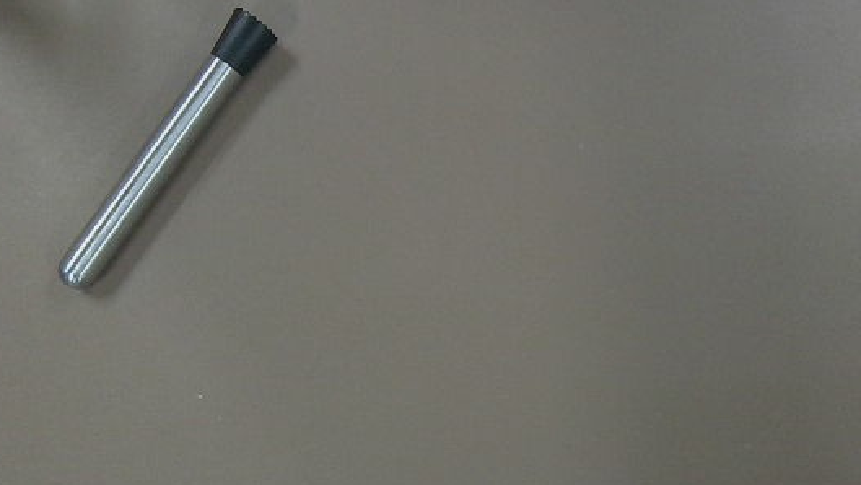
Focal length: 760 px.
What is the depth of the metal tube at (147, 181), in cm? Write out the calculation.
Physical size ≈ 20.8 cm
Edges: (74, 287), (260, 20)
Size in pixels = √((260 - 74)² + (287 - 20)²) = 325 px
Distance from the camera = focal length × physical size / size in pixels = 760 × 20.8 / 325 = 48.6 cm
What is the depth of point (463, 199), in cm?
49.7
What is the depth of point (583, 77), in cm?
50.6
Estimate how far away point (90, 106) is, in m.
0.511
